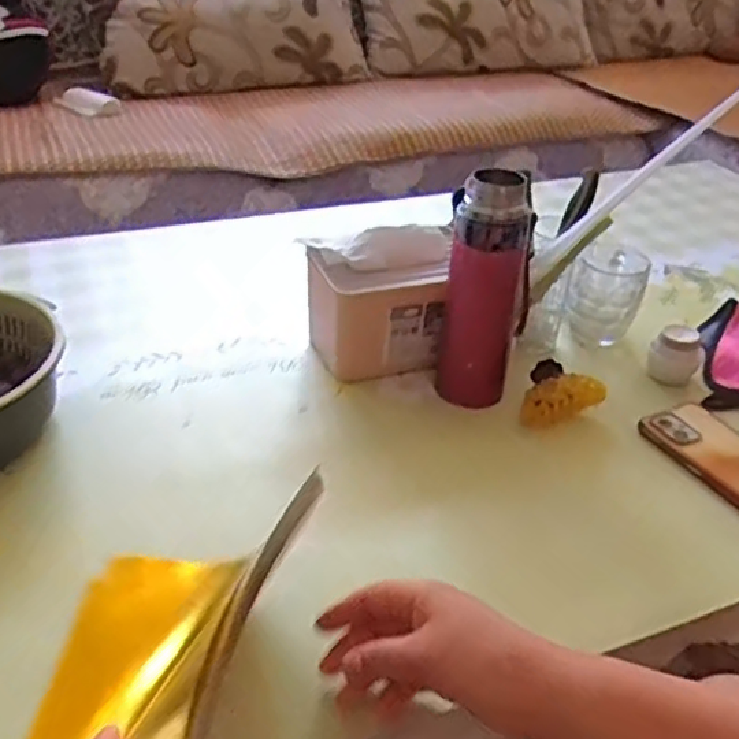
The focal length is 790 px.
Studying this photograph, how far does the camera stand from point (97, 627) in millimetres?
519

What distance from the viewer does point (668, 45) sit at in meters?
2.25

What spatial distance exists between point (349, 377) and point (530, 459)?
0.20 meters

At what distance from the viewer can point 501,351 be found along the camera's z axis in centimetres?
74.0

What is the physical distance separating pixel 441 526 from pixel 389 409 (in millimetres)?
145

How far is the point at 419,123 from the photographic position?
1.64 meters

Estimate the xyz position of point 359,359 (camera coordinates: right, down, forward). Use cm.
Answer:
(-1.0, -1.0, 76.4)

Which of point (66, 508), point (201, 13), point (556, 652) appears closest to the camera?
point (556, 652)

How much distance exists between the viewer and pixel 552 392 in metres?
0.74

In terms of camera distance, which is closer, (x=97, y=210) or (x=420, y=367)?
(x=420, y=367)

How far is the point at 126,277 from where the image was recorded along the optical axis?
36.75 inches

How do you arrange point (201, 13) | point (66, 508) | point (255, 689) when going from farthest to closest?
1. point (201, 13)
2. point (66, 508)
3. point (255, 689)

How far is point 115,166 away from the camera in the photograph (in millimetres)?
1433

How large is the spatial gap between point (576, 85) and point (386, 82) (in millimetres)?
504

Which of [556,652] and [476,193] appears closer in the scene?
[556,652]

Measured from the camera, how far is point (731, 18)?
2293mm

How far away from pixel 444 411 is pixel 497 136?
43.59 inches

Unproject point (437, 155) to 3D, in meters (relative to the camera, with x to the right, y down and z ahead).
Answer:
(0.143, -0.452, 1.659)

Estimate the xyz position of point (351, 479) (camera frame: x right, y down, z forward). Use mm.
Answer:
(-15, 92, 658)

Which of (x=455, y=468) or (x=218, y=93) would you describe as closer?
(x=455, y=468)

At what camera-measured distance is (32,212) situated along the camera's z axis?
4.531ft

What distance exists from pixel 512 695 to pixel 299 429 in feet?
1.12

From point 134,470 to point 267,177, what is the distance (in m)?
0.97
